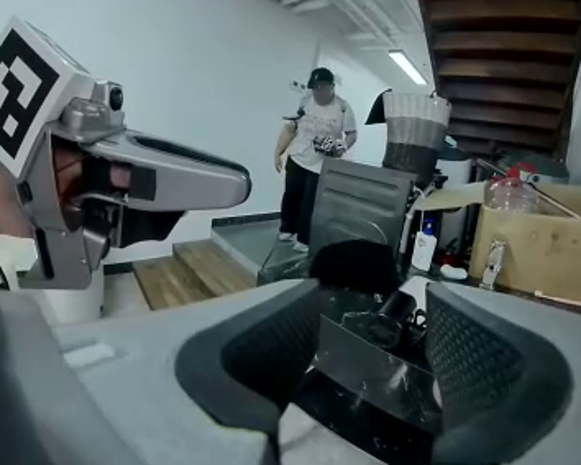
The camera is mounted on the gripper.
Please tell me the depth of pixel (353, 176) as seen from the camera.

1131 mm or so.

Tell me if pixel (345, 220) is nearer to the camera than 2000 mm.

yes

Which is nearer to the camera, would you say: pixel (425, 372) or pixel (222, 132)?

The closer one is pixel (425, 372).

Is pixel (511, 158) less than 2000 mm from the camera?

yes

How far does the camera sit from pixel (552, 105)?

It's roughly 1106 mm from the lens.

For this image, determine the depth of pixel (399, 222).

The camera is 991 mm from pixel (399, 222).

